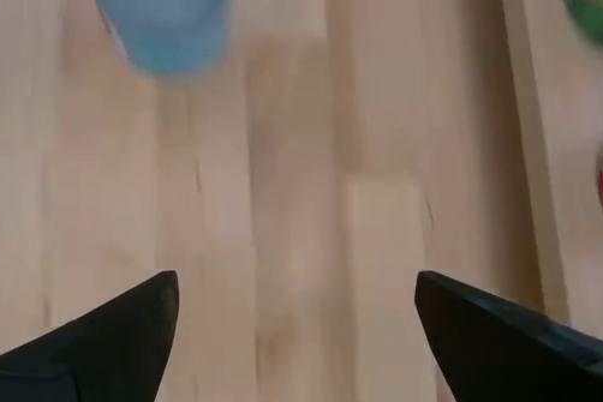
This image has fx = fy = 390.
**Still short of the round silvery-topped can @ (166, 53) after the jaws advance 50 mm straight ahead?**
Yes.

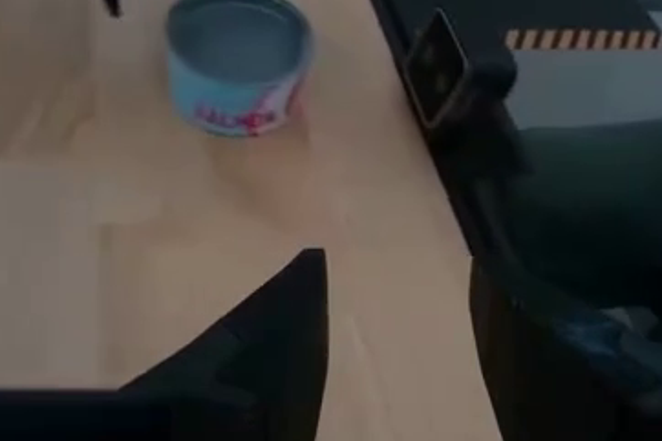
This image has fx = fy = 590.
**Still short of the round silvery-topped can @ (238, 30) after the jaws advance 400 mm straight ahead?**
No.

